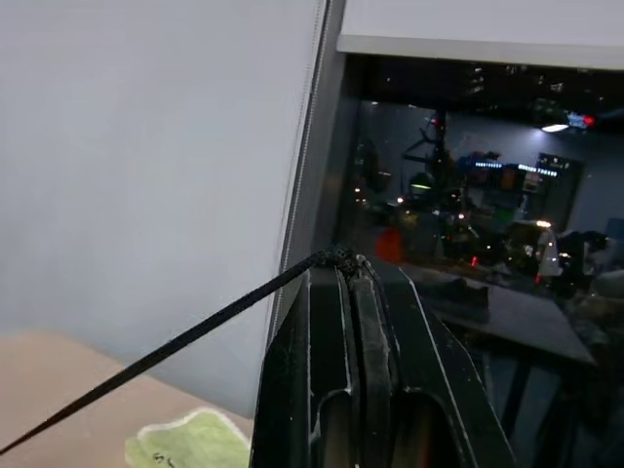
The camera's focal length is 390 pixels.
Q1. Are the camera and the spot at pixel (408, 449) less than 100 mm apart? Answer yes or no.
A1. Yes

Q2. Which object, the spot at pixel (320, 91) or the spot at pixel (310, 342), has more distance to the camera? Use a full sentence.
A2. Comparing the spot at pixel (310, 342) and the spot at pixel (320, 91), the more distant object is the spot at pixel (320, 91).

Q3. In this image, which is closer: the spot at pixel (370, 279) or the spot at pixel (359, 449)? Use a full sentence.
A3. Looking at the spot at pixel (370, 279) and the spot at pixel (359, 449), what sits nearer the lens is the spot at pixel (359, 449).

Q4. Estimate the camera's range to the spot at pixel (370, 324). Use a full sentence.
A4. The camera depth at the spot at pixel (370, 324) is 70 mm.

